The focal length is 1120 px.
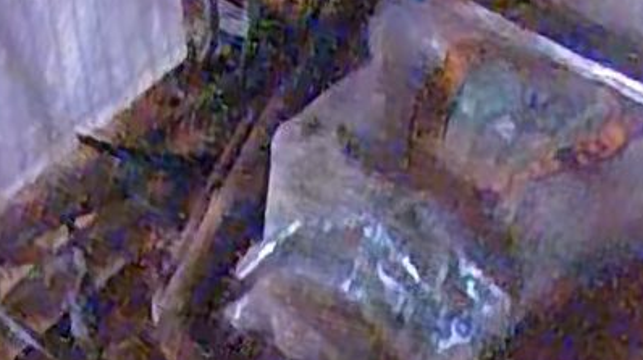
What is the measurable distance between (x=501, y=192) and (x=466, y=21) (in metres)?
0.173

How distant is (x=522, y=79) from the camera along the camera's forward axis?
0.857m

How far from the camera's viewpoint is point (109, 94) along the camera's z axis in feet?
3.042

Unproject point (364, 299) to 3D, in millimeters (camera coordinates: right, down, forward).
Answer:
(28, 78, 725)

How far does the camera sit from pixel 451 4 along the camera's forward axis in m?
0.914

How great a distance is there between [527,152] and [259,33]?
0.330 metres

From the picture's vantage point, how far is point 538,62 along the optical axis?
84.5 centimetres

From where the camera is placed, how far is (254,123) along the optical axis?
0.876m

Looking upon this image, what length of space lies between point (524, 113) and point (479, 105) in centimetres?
3.8

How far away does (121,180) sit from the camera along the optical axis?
0.842 metres

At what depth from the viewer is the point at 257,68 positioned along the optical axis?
1018 mm

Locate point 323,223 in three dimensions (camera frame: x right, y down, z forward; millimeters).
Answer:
(2, 29, 754)

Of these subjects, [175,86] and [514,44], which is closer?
[514,44]

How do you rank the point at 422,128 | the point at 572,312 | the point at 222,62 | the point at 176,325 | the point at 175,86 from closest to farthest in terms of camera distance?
the point at 572,312 → the point at 176,325 → the point at 422,128 → the point at 175,86 → the point at 222,62

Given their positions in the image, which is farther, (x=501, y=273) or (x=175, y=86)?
(x=175, y=86)

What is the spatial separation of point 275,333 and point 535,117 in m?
0.248

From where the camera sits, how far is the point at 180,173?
0.881 metres

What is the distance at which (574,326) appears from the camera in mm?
675

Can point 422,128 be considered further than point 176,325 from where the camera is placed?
Yes

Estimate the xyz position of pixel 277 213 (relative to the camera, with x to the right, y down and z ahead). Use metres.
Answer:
(-0.032, 0.024, 0.797)

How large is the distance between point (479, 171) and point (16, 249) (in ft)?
1.100

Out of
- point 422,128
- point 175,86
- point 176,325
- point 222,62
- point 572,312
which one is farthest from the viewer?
point 222,62

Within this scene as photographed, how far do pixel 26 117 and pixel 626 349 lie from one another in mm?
458
